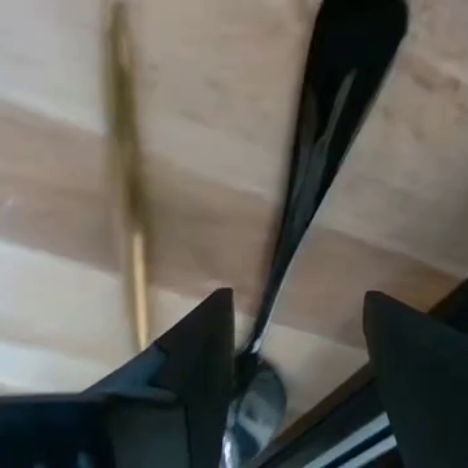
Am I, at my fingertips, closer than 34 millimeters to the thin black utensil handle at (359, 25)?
no
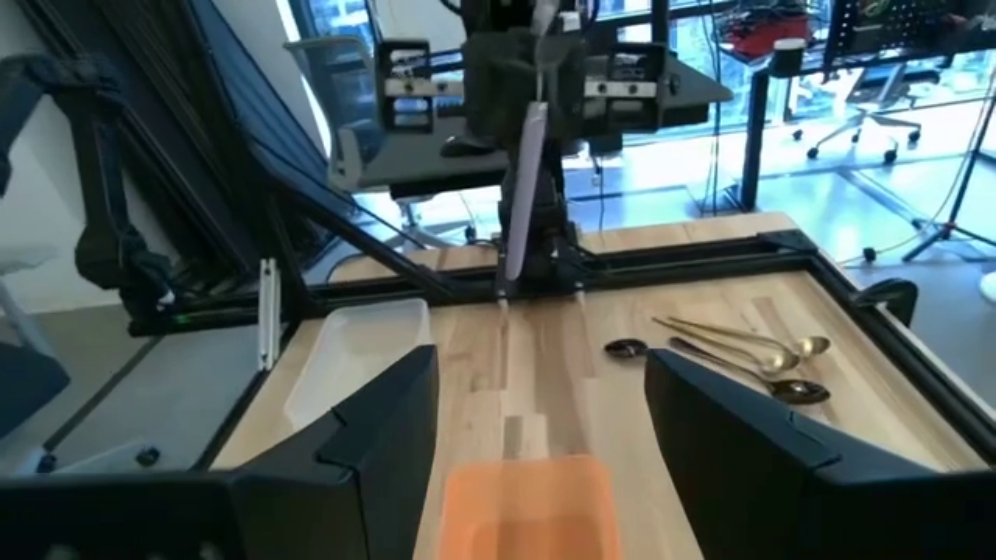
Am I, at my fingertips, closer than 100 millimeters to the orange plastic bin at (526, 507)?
no
